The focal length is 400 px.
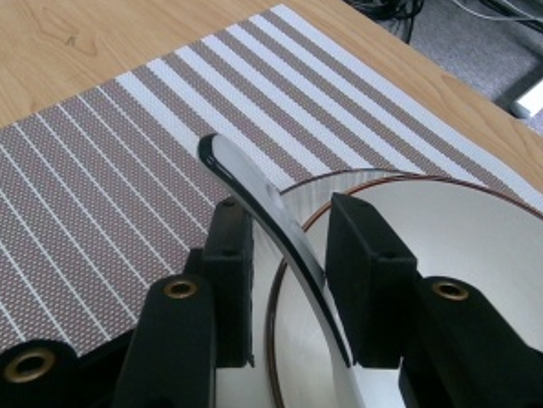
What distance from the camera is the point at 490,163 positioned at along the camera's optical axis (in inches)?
10.08

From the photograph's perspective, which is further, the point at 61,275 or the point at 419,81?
the point at 419,81

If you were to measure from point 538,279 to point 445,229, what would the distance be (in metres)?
0.03

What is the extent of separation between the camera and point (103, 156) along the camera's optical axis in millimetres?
210

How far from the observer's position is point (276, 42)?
0.938ft

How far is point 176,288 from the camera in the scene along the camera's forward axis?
71 mm

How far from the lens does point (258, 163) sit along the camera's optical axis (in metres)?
0.23

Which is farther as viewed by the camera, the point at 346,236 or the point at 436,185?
the point at 436,185

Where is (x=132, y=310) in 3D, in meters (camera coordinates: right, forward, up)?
(-0.061, 0.170, -0.046)

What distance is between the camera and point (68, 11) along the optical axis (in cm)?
26.8

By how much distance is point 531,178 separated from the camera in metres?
0.26

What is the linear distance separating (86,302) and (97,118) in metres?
0.11

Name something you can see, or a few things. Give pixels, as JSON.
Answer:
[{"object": "white ceramic spoon handle", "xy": [267, 218]}]

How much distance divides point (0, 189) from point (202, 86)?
0.417ft

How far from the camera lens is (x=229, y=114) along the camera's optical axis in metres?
0.24

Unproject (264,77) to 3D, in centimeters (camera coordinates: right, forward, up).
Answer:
(-0.5, 26.4, 8.3)

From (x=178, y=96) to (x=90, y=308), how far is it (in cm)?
13.6

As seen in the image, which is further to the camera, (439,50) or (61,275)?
(439,50)
